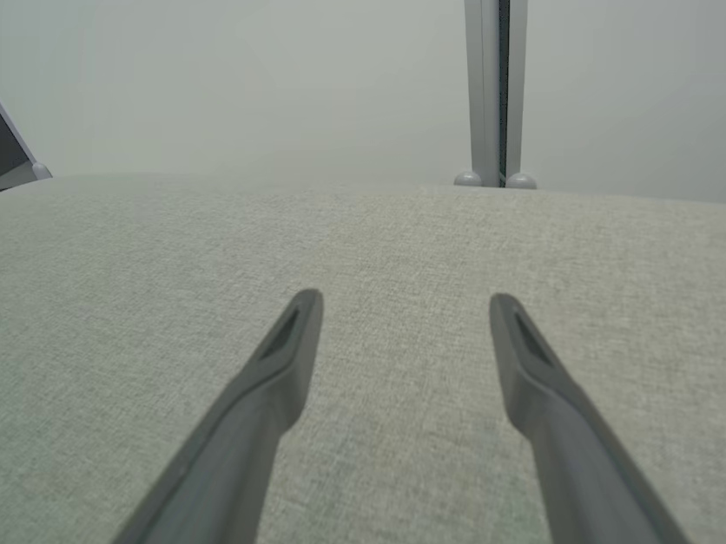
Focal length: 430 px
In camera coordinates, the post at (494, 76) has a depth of 48.7 centimetres.
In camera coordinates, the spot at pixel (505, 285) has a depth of 18.2 centimetres.
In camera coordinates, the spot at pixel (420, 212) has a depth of 26.2 centimetres.
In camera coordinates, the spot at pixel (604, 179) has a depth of 48.7 centimetres.
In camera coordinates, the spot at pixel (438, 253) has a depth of 21.3 centimetres.
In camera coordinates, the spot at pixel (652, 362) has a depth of 13.3 centimetres.
